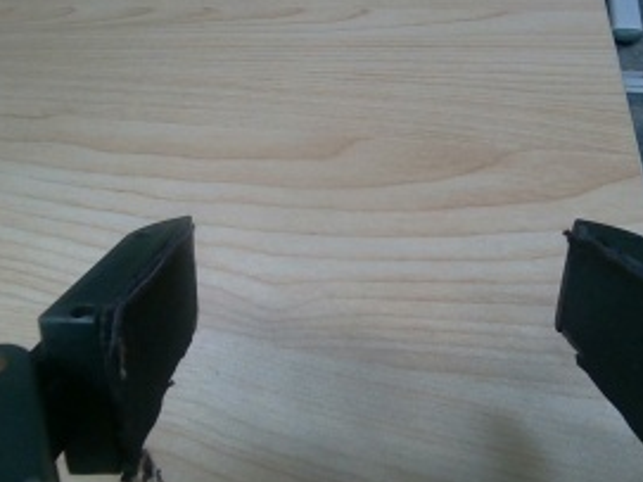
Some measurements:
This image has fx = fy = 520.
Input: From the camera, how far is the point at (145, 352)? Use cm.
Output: 7.8
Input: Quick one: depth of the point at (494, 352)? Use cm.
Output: 12.8
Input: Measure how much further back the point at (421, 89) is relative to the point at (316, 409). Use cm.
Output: 7.8
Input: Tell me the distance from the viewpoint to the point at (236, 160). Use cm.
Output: 18.7
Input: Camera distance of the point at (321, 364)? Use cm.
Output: 13.1
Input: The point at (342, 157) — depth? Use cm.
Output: 18.1
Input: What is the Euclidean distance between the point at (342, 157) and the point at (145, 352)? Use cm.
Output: 11.8
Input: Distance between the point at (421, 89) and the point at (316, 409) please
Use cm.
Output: 13.3
